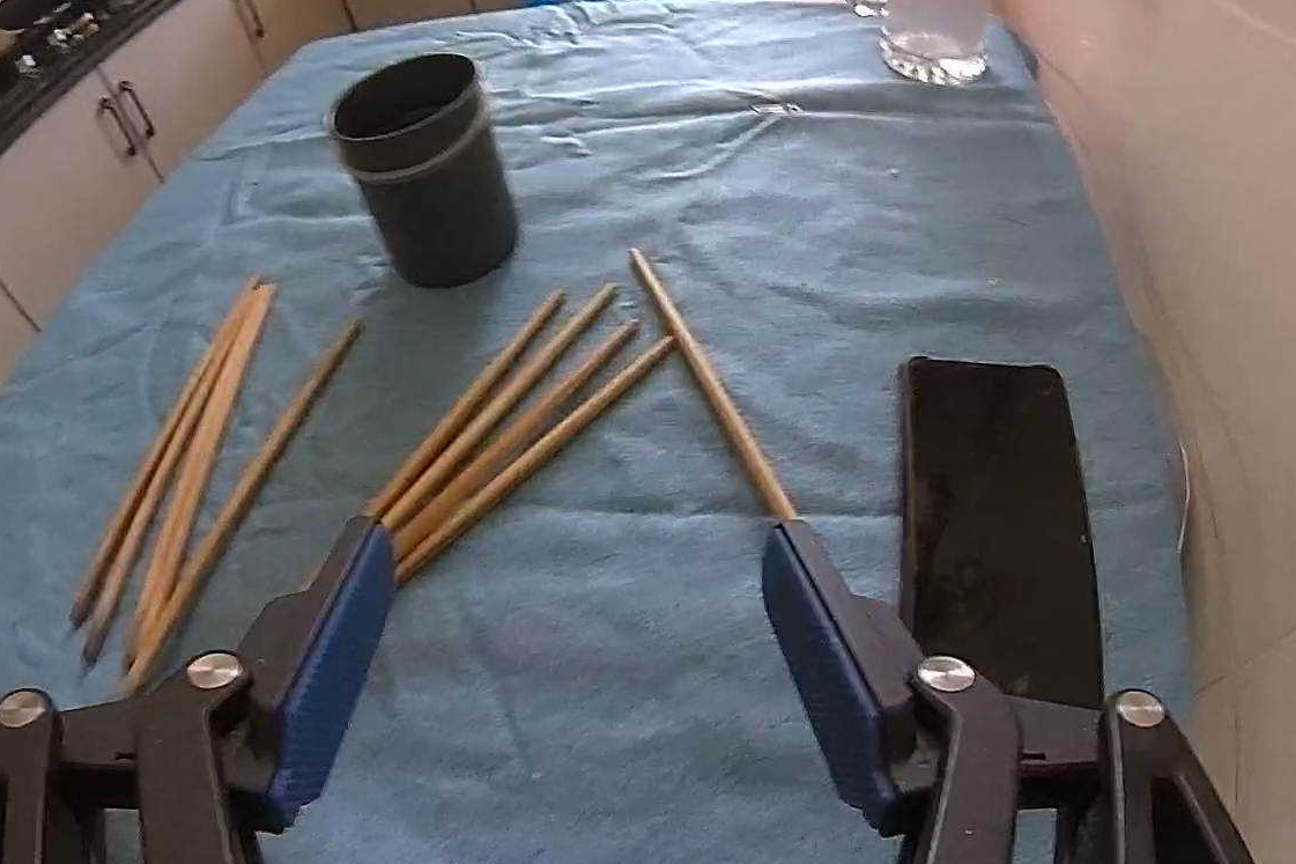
toward the black phone, the camera-relative depth direction for the dark cylindrical holder at (x=412, y=132): closer
If the robot picked up the dark cylindrical holder at (x=412, y=132), it would carry it to the black phone by moving it to the right in the frame.
Toward the dark cylindrical holder at (x=412, y=132), the black phone must move in the image in this vertical direction: up.
